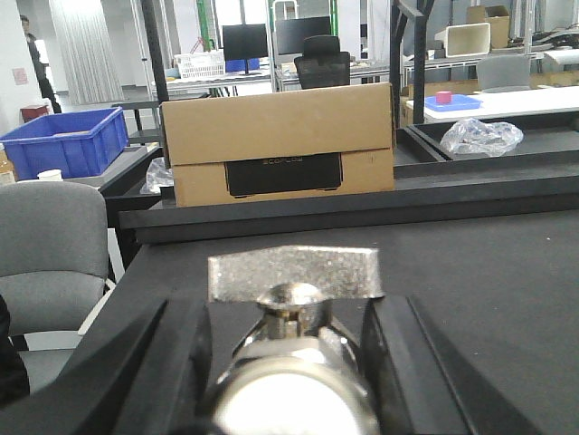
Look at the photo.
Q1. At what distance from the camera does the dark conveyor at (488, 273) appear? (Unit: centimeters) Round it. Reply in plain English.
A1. Along the camera's viewing axis, the dark conveyor at (488, 273) is 74 centimeters out.

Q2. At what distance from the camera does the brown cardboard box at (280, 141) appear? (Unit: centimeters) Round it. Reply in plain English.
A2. Along the camera's viewing axis, the brown cardboard box at (280, 141) is 89 centimeters out.

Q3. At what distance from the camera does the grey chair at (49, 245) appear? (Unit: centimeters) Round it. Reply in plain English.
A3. Along the camera's viewing axis, the grey chair at (49, 245) is 115 centimeters out.

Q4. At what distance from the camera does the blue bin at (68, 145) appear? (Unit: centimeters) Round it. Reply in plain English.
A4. Along the camera's viewing axis, the blue bin at (68, 145) is 143 centimeters out.

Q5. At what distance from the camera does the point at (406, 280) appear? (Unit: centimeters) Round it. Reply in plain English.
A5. Along the camera's viewing axis, the point at (406, 280) is 74 centimeters out.

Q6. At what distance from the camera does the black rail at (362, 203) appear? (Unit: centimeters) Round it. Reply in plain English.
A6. Along the camera's viewing axis, the black rail at (362, 203) is 91 centimeters out.

